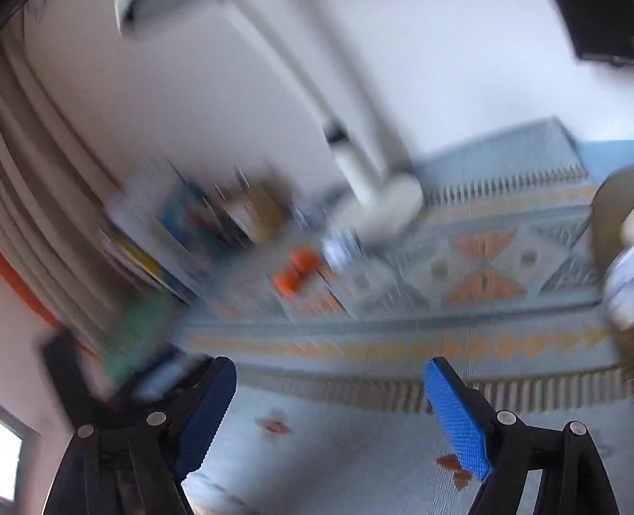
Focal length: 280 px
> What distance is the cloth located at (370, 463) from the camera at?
18.2 cm
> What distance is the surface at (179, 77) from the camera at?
43.8 cm
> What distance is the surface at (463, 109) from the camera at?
34.0 cm
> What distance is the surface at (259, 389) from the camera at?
31.5 cm
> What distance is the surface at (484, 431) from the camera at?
5.8 cm
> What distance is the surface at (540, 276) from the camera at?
20.4 cm
